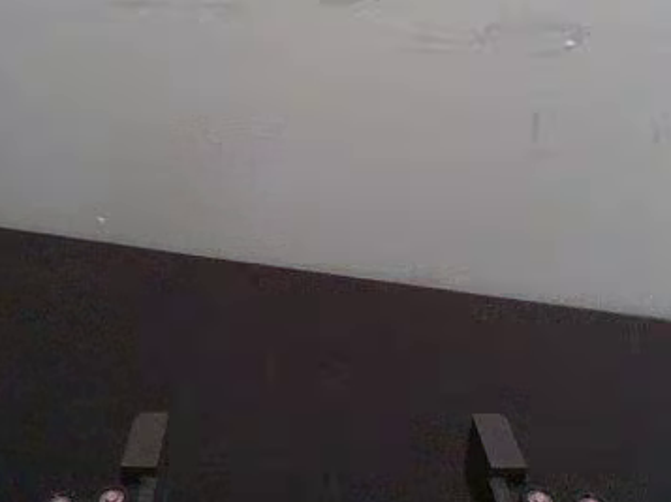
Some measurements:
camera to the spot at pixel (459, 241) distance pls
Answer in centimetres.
44
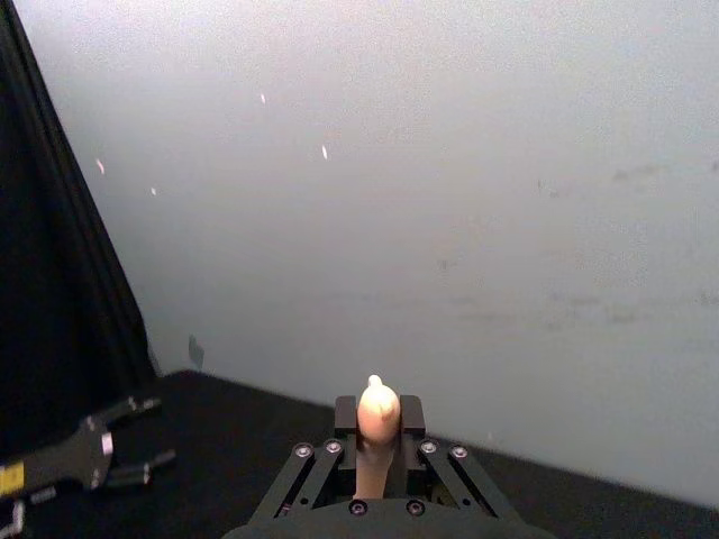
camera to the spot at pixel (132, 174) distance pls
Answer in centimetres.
82
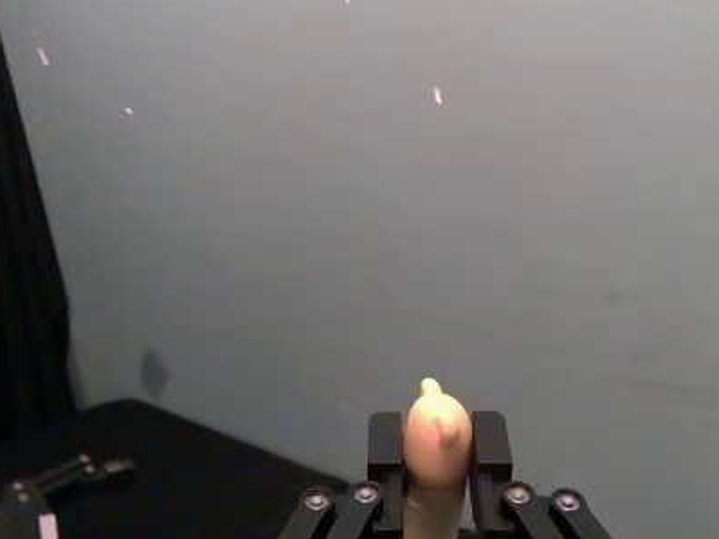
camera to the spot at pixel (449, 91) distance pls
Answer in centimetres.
50
